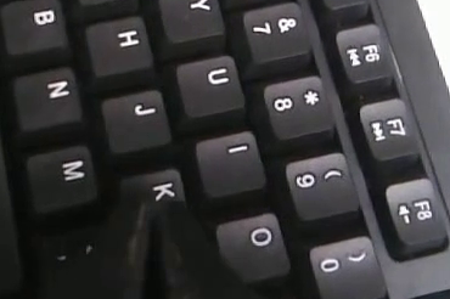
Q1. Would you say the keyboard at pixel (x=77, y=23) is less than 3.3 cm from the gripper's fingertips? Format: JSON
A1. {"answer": false}

